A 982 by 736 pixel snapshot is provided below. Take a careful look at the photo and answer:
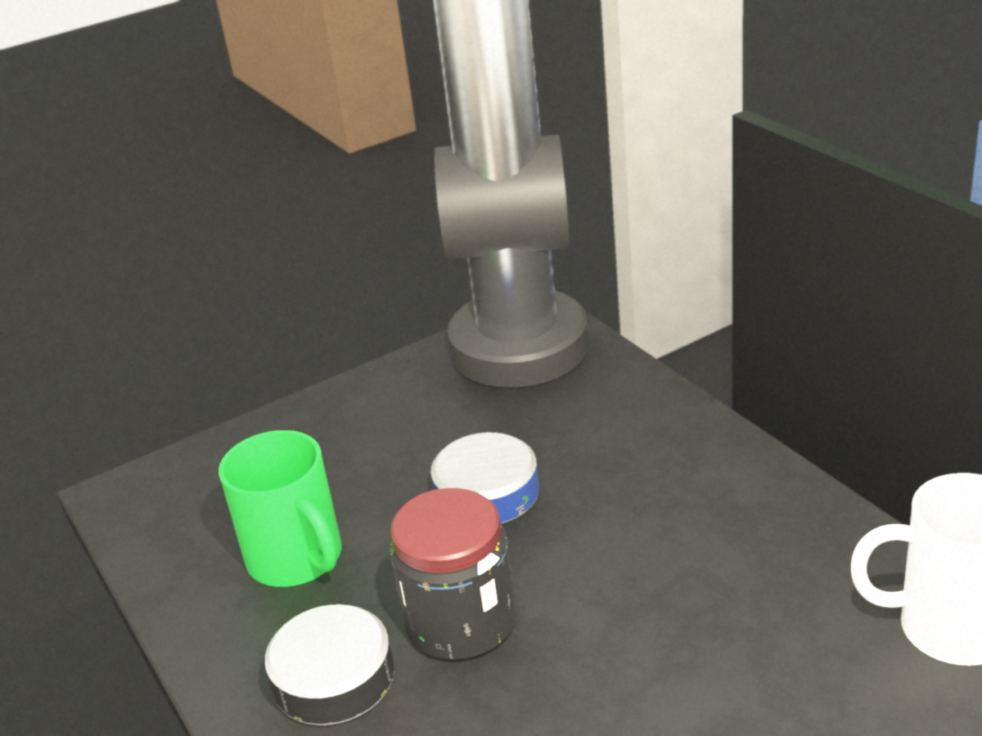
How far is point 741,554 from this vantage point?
945 millimetres

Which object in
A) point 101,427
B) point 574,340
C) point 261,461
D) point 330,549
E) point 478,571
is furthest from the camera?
point 101,427

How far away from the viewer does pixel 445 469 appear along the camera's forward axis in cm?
101.2

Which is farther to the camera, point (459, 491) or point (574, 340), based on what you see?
point (574, 340)

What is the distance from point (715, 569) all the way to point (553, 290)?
1.089 feet

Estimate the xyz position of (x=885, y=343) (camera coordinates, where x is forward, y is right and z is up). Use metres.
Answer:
(1.282, 0.398, 0.024)

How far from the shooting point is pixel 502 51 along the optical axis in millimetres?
1016

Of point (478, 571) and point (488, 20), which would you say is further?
point (488, 20)

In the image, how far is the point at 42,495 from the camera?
249.1cm

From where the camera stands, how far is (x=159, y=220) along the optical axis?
3473 millimetres

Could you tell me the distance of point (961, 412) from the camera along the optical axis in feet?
4.016

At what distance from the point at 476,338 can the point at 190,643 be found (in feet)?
1.283

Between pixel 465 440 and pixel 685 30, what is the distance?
1.489 meters

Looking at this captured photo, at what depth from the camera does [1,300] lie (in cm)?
318.4

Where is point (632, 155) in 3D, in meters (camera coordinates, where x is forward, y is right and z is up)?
(2.375, 0.264, 0.398)

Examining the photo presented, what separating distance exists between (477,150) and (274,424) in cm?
31.1

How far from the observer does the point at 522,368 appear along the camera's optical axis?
1.140m
